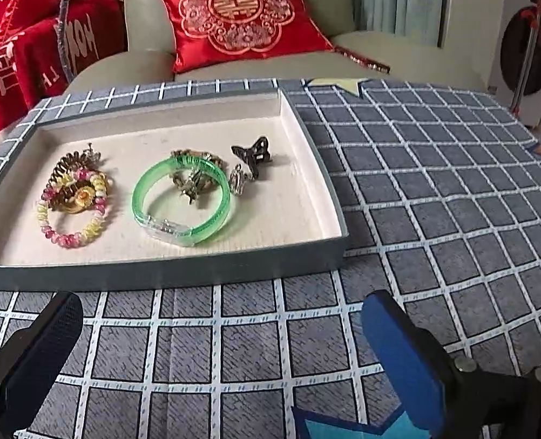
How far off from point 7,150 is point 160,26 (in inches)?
29.13

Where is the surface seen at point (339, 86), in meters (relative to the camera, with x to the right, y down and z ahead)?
(0.100, -0.179, 0.424)

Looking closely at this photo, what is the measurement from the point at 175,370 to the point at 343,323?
0.103 metres

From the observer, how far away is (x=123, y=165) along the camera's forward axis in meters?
0.292

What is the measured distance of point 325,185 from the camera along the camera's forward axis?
0.776 ft

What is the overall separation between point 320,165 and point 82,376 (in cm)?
21.9

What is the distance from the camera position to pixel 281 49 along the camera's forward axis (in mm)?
751

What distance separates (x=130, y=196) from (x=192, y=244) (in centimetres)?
8.1

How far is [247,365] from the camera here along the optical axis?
0.175 m

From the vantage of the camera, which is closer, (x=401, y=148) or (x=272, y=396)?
(x=272, y=396)

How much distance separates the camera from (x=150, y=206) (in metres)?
0.254

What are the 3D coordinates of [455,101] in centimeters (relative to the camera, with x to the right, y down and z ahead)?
(27.7, -16.3, 40.9)

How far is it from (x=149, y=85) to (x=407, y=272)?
40.8cm

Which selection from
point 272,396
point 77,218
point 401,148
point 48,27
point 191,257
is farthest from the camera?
point 48,27

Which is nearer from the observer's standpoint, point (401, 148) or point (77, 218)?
point (77, 218)

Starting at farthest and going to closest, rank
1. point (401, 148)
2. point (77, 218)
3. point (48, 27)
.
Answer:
point (48, 27) → point (401, 148) → point (77, 218)

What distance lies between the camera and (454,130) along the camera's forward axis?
0.354m

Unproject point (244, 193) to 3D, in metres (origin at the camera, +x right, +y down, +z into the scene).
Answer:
(-0.021, -0.021, 0.268)

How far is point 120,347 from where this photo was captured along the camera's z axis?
0.177m

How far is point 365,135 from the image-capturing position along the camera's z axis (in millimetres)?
338

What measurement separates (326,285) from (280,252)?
0.044 m

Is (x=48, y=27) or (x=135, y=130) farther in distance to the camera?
(x=48, y=27)

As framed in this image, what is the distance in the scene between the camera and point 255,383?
0.168 metres
